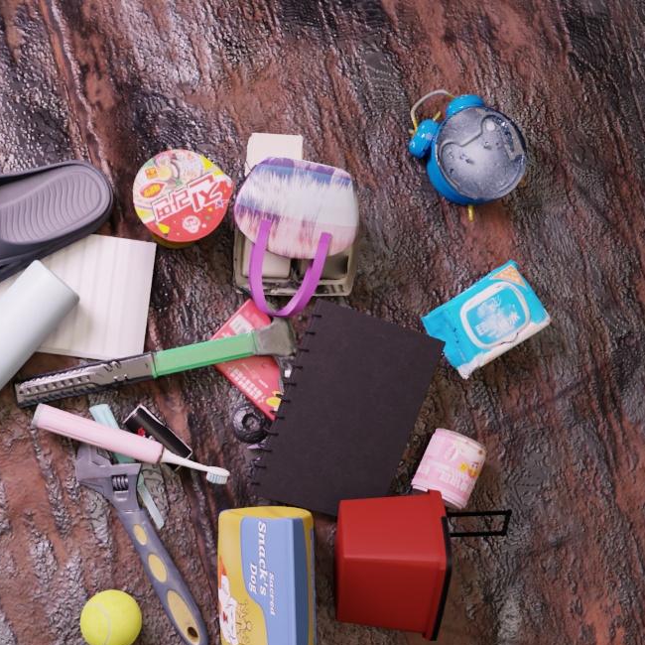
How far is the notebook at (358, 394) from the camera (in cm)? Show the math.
Edges: (382, 319), (308, 510)
Physical span across the line of sight ≈ 23.1 cm
Apparent span = √((382 - 308)² + (510 - 319)²) = 205 px
Focal length ≈ 910 px
Distance from the camera = focal length × physical span / apparent span = 910 × 23.1 / 205 = 102.5 cm
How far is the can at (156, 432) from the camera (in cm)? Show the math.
Edges: (123, 420), (194, 456)
Physical span across the line of sight ≈ 9.0 cm
Apparent span = √((194 - 123)² + (456 - 420)²) = 80 px
Distance from the camera = focal length × physical span / apparent span = 910 × 9.0 / 80 = 102.4 cm
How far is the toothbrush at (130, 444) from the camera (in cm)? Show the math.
Edges: (34, 414), (227, 476)
Physical span across the line of sight ≈ 22.3 cm
Apparent span = √((227 - 34)² + (476 - 414)²) = 203 px
Distance from the camera = focal length × physical span / apparent span = 910 × 22.3 / 203 = 100.0 cm
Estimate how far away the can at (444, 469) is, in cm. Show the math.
Edges: (475, 440), (446, 506)
Physical span across the line of sight ≈ 8.4 cm
Apparent span = √((475 - 446)² + (506 - 440)²) = 72 px
Distance from the camera = focal length × physical span / apparent span = 910 × 8.4 / 72 = 106.2 cm
